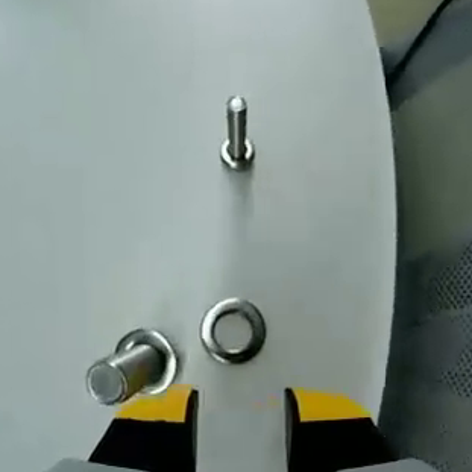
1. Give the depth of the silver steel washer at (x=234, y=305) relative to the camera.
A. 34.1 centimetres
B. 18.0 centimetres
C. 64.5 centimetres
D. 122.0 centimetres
B
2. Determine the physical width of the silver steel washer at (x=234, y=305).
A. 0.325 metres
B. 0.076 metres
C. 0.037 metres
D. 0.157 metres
C
